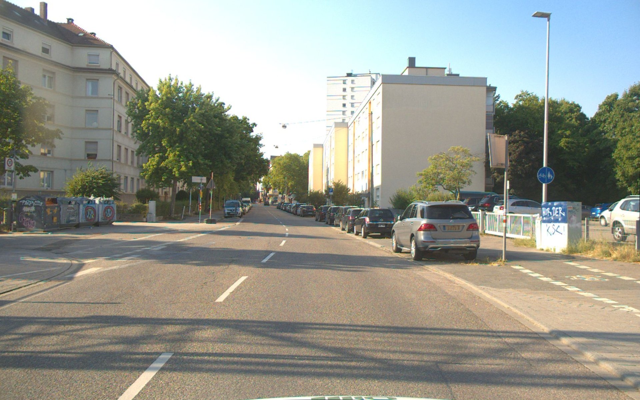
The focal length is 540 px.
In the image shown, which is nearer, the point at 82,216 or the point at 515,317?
the point at 515,317

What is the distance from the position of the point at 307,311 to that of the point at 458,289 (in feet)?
13.2

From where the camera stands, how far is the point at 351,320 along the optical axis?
7168 mm

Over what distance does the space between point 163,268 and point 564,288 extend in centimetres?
881

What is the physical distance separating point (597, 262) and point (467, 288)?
20.0ft

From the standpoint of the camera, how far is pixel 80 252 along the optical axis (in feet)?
55.7

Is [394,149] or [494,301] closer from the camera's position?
[494,301]

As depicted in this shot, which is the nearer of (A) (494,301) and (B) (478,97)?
(A) (494,301)

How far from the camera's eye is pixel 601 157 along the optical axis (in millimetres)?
66885

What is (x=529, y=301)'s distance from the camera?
8.95 m

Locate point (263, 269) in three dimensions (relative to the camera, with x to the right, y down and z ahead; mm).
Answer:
(-1458, 1646, 12724)

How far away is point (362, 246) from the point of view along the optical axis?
856 inches

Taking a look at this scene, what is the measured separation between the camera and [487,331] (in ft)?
21.9

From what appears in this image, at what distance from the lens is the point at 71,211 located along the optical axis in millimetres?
29251

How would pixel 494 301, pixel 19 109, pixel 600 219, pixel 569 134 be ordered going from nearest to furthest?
pixel 494 301 < pixel 600 219 < pixel 19 109 < pixel 569 134

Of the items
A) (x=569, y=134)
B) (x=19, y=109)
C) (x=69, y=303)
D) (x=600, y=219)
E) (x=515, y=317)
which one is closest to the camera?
(x=515, y=317)

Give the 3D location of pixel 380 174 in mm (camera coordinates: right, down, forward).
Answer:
(6492, -2528, 63807)

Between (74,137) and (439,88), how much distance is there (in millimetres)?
40153

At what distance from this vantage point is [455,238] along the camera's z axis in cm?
1572

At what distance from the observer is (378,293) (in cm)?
968

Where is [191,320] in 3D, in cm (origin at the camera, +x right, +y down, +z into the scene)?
(-174, 153, 699)

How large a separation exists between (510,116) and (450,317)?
65.4 metres

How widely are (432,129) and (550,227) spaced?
4584 cm
